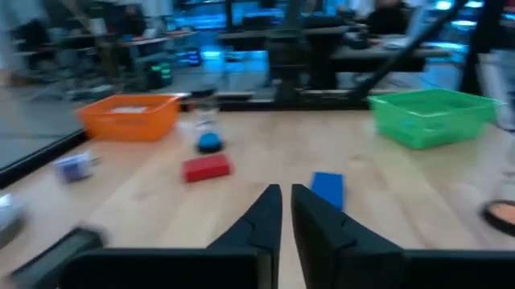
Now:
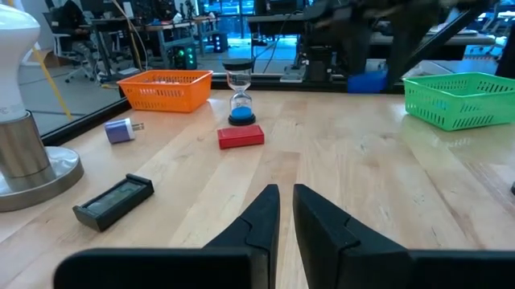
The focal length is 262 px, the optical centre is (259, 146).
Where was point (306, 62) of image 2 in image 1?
[276, 81]
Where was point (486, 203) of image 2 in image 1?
[457, 231]
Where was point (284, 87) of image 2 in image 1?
[255, 106]
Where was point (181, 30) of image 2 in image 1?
[155, 45]
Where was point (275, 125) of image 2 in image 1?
[245, 151]
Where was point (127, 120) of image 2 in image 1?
[81, 155]
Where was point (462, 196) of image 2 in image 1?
[433, 224]
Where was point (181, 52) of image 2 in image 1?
[154, 68]
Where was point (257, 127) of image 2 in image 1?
[223, 156]
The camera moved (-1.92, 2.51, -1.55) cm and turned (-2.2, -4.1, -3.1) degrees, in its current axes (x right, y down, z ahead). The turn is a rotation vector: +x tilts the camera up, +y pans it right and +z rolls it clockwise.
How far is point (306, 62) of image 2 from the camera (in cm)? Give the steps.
In image 1: (276, 81)
Lens distortion: small
Without the rotation = (276, 81) rotated by (2.2, 4.1, 3.1) degrees = (299, 71)
Disparity in y = 71 - 62 = 9 px, too small to triangulate
Depth by eye ≈ 57.7 cm
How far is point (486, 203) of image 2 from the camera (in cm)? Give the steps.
In image 1: (457, 231)
Lens distortion: small
Without the rotation = (457, 231) rotated by (2.2, 4.1, 3.1) degrees = (480, 236)
Disparity in y = 236 - 203 = 33 px
Pixels from centre = 236 - 146 = 90 px
Depth = (focal length · move down - pixels from centre · move ahead) / disparity = (262 · 2.51 - 90 · (-1.55)) / 33 = (657.62 - (-139.5)) / 33 = 797.12 / 33 = 24.2 cm
